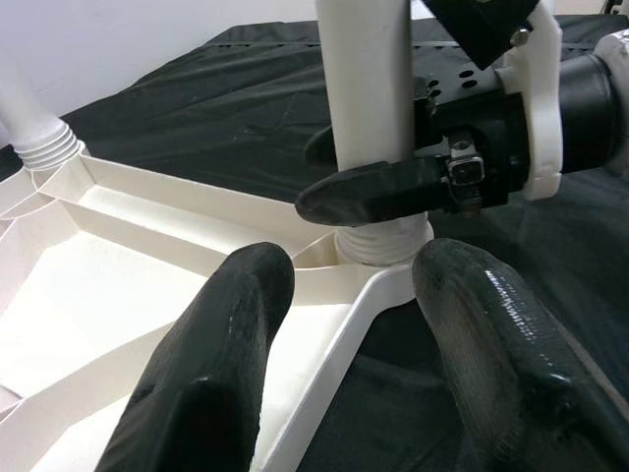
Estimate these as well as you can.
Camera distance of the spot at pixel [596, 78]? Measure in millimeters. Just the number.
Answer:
156
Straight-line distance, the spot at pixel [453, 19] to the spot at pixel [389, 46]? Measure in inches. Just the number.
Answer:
1.2
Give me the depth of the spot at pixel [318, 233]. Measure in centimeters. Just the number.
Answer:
24.7
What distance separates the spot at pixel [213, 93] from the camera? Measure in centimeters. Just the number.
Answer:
51.4
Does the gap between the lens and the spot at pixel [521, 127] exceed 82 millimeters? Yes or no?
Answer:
Yes.
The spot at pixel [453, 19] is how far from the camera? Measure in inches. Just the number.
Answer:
5.0
